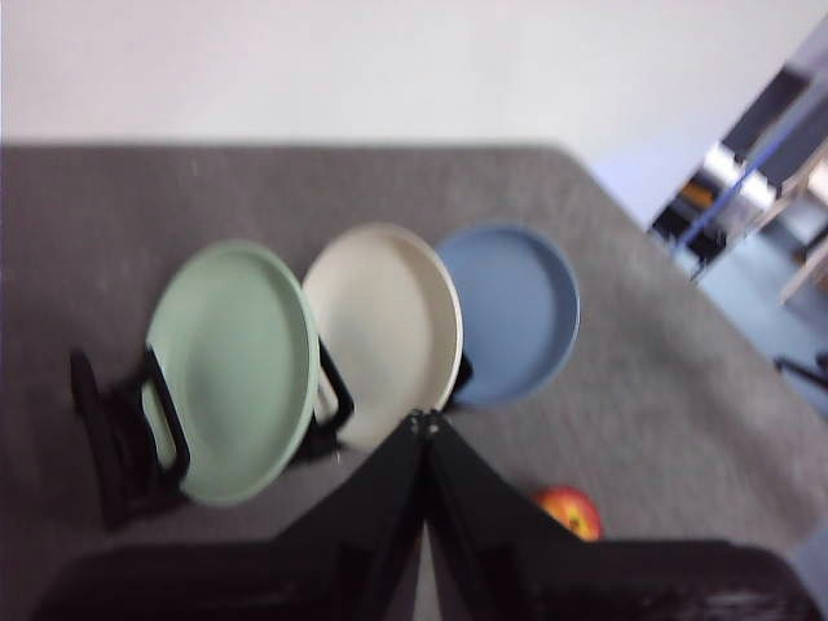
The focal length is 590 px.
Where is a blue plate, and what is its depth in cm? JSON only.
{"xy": [511, 311], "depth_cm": 61.8}
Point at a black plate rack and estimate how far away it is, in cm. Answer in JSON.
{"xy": [117, 435], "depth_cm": 47.6}
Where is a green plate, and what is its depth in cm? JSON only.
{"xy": [233, 368], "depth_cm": 46.5}
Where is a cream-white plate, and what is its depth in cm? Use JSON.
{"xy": [386, 331], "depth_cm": 53.8}
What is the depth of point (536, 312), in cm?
60.5
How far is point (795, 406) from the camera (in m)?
0.885
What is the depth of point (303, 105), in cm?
79.9
